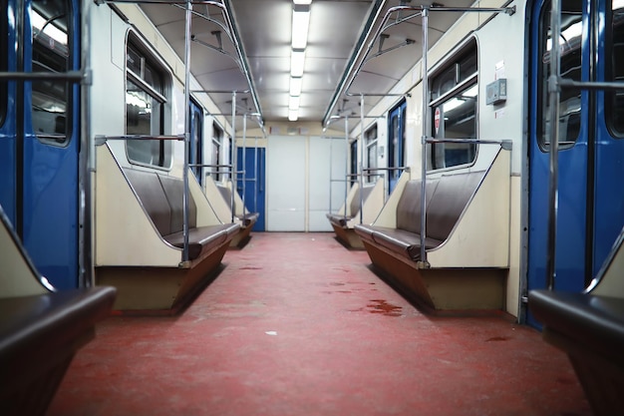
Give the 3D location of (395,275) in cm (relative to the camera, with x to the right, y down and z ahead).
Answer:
(86, 70, 500)

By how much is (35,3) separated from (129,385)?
246cm

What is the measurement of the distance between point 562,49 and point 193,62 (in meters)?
5.13

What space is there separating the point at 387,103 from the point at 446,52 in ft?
10.9

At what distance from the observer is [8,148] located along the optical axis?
2781 millimetres

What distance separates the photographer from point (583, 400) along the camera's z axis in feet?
7.04

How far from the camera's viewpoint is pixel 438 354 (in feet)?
9.17

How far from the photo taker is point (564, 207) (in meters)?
3.09

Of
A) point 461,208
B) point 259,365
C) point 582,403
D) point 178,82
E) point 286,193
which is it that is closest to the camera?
point 582,403

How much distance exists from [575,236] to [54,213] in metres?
3.38

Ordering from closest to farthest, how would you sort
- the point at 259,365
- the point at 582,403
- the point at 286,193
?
the point at 582,403 < the point at 259,365 < the point at 286,193

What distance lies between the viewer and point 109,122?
12.9 feet

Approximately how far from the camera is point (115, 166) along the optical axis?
365 centimetres

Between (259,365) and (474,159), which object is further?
(474,159)

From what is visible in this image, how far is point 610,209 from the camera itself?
2756 mm

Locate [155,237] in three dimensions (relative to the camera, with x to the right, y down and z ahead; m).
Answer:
(-1.17, 0.22, 3.60)

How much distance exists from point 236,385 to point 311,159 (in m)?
11.0

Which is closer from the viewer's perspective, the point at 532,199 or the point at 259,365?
the point at 259,365

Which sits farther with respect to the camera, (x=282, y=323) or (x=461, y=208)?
(x=461, y=208)

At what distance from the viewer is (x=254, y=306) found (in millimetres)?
4035

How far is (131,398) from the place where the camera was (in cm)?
212

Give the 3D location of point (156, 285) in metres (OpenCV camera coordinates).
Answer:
(-1.20, 0.60, 3.75)

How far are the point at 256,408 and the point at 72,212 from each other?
2.19m
